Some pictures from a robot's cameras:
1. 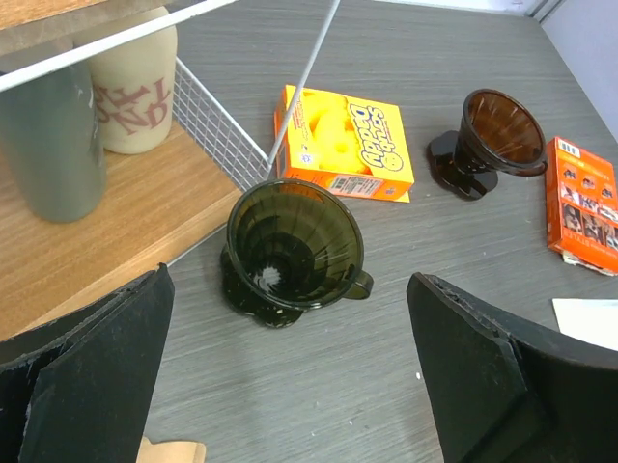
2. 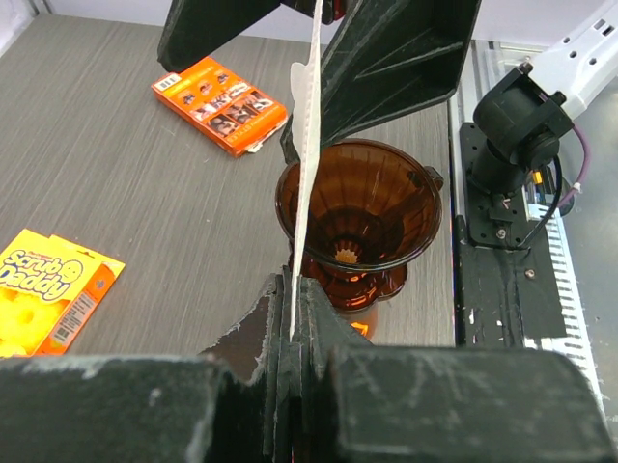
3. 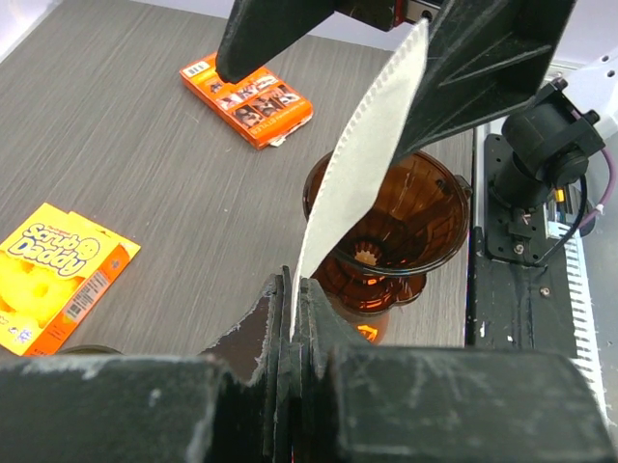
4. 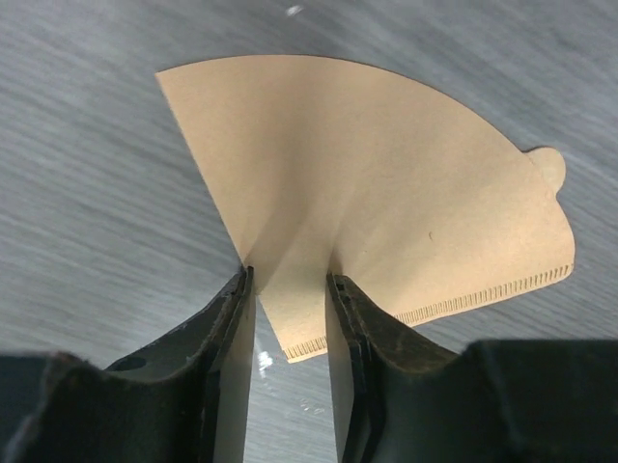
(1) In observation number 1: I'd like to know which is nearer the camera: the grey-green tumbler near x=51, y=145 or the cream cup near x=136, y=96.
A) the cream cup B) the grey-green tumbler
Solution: B
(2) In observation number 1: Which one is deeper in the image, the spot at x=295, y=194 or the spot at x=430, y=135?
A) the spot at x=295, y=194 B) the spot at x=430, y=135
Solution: B
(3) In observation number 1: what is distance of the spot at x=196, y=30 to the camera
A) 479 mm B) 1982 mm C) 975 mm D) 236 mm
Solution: A
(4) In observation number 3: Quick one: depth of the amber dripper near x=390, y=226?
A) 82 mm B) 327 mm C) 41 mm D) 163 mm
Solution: B
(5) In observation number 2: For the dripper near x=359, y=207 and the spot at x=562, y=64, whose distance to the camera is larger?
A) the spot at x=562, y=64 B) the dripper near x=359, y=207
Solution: A
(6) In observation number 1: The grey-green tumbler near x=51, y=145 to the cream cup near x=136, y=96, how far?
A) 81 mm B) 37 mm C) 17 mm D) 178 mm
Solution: A
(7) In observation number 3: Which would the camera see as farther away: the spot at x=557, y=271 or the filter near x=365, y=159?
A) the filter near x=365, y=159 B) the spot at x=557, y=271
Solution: B
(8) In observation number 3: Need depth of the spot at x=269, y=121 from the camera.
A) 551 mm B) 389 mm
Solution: A
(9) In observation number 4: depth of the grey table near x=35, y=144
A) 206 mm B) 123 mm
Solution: B
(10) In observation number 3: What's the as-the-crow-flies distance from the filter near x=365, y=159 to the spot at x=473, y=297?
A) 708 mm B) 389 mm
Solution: B
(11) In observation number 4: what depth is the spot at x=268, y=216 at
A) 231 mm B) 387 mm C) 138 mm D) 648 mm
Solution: C
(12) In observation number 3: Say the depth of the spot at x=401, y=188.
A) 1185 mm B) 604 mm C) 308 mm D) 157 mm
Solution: C
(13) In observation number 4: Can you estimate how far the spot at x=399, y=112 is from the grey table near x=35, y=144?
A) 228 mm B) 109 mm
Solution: B
